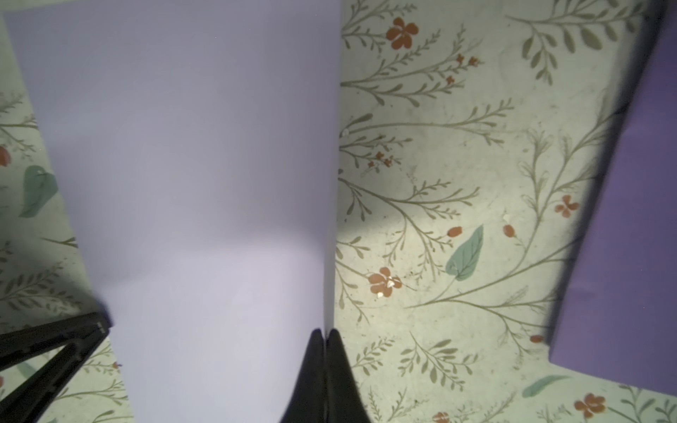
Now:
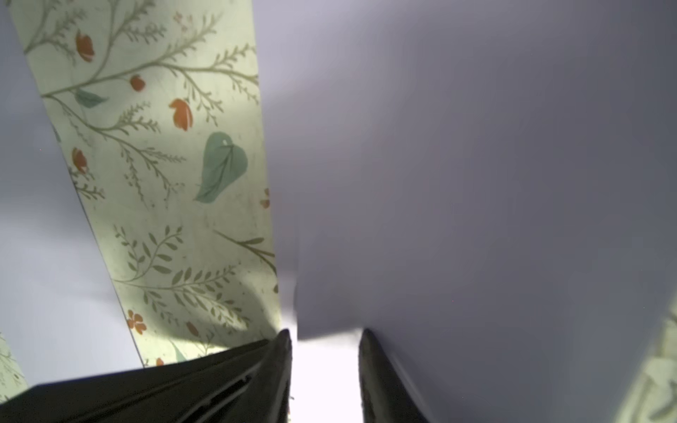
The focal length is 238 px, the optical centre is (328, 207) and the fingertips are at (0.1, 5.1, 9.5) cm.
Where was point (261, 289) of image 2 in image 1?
[85, 275]
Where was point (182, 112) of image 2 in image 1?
[1, 154]
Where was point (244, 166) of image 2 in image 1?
[57, 186]
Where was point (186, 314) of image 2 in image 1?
[22, 317]
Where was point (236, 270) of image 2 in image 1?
[63, 265]
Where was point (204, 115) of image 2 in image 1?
[20, 155]
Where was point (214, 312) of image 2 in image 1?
[49, 306]
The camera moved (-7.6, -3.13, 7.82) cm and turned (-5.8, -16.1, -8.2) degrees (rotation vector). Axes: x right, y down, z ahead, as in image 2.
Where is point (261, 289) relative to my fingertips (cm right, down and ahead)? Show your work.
Match in image 1: (85, 275)
Lens distortion: small
Corrected for the turn = (85, 275) rotated by (5.8, 16.1, 8.2) degrees = (192, 215)
Disparity in y = 215 - 289 = -74 px
Pixels from centre = 215 - 207 = 8 px
Depth = (focal length * move down - pixels from centre * move ahead) / disparity = (238 * (-3.13) - 8 * 7.82) / (-74) = (-744.94 - 62.56) / (-74) = -807.5 / (-74) = 10.9 cm
Right of the camera ≈ -3.1 cm
Down from the camera ≈ 3.5 cm
Offset = (right, down, depth) - fingertips = (-3.1, 3.5, 10.9) - (0.1, 5.1, 9.5) = (-3.2, -1.6, 1.4) cm
Between the fingers? no
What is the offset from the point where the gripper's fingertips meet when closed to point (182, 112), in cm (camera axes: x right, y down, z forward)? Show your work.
Match in image 1: (1, 154)
Lens distortion: small, but non-square pixels can throw off triangulation
Depth by eye ≈ 9.6 cm
Right of the camera ≈ -5.9 cm
Down from the camera ≈ -3.6 cm
Offset = (right, down, depth) - fingertips = (-5.9, -3.6, 9.6) - (0.1, 5.1, 9.5) = (-6.0, -8.7, 0.1) cm
Between the fingers? no
